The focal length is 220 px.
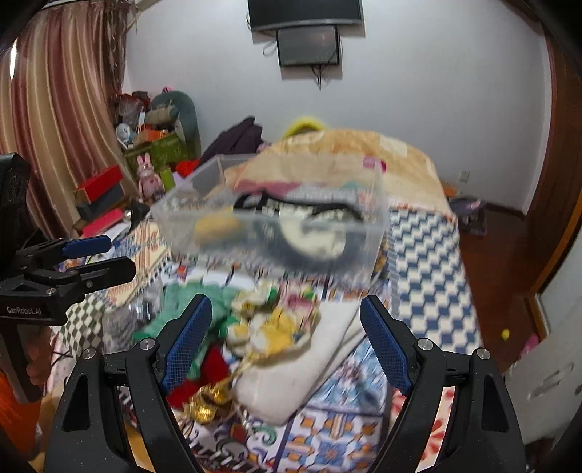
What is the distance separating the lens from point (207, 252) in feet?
0.863

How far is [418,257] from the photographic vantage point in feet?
0.760

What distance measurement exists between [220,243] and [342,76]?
149.6 centimetres

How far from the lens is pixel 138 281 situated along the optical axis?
0.253 meters

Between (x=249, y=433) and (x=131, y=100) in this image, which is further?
(x=131, y=100)

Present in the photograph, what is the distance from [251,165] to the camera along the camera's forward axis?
0.338m

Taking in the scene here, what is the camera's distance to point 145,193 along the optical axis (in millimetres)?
1018

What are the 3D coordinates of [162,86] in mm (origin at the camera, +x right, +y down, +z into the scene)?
(-1073, -1366, 1406)

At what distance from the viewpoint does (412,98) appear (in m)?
1.103

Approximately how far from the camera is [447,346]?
147 mm

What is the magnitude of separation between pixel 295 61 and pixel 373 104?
1.924 ft

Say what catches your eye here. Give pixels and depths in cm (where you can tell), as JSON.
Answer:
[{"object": "folded beige quilt", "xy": [346, 156]}, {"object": "red cloth", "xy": [189, 385], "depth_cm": 13.0}, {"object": "clear plastic bin", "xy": [367, 237]}, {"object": "striped curtain", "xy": [61, 91]}, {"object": "cream folded cloth", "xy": [309, 368], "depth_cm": 13.7}]

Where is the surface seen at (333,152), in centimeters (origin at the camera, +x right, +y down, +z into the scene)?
(17.7, -32.2, 75.5)

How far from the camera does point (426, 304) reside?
0.184 m

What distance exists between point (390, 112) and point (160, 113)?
1.729 meters

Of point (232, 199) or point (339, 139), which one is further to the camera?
point (339, 139)

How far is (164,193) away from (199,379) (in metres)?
1.134

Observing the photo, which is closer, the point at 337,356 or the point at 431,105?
the point at 337,356
